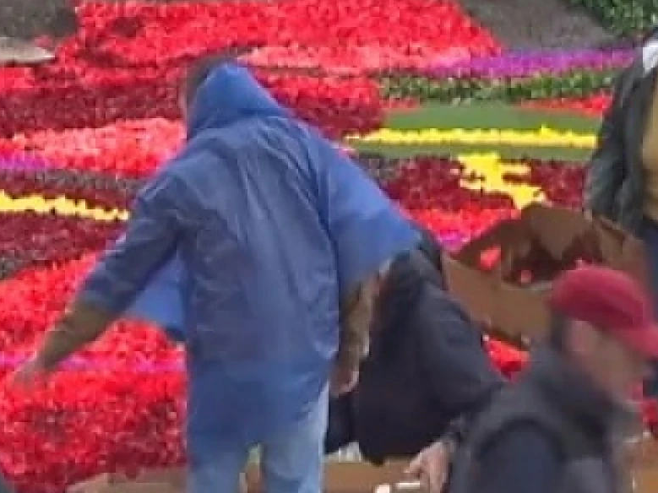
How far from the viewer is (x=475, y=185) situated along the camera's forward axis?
30.7 m

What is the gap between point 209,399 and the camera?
1613cm

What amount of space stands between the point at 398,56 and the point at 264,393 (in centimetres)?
2478

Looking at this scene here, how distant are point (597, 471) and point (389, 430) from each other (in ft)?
20.6

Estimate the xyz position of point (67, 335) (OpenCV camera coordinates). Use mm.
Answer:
(-695, 237, 16029)

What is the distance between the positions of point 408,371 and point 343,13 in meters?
25.9

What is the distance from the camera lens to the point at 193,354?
16163 millimetres

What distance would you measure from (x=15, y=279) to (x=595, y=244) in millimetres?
6394

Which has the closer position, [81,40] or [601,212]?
[601,212]

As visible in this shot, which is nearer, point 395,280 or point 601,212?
point 395,280

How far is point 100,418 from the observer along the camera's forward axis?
71.8 ft

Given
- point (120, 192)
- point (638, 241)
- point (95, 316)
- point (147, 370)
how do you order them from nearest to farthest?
point (95, 316) < point (638, 241) < point (147, 370) < point (120, 192)

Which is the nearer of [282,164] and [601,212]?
[282,164]

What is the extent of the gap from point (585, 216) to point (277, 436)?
14.8 feet

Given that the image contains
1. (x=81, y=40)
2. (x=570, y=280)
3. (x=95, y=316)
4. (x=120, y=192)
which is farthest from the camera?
(x=81, y=40)

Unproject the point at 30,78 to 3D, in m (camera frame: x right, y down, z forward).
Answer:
(-1.92, -1.09, 38.93)

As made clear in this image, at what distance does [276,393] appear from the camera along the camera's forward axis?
1602 centimetres

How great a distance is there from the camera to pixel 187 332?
16.1m

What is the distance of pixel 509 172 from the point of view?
103 ft

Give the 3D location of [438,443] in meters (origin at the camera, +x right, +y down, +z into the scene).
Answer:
(0.32, 0.57, 17.43)

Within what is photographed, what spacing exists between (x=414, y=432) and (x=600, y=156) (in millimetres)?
3027

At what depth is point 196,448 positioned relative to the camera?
16269 mm

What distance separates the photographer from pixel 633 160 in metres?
20.1
